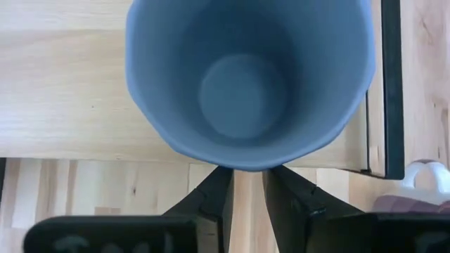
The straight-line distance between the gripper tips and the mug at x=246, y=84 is 65 mm.
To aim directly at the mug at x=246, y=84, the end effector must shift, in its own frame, up.
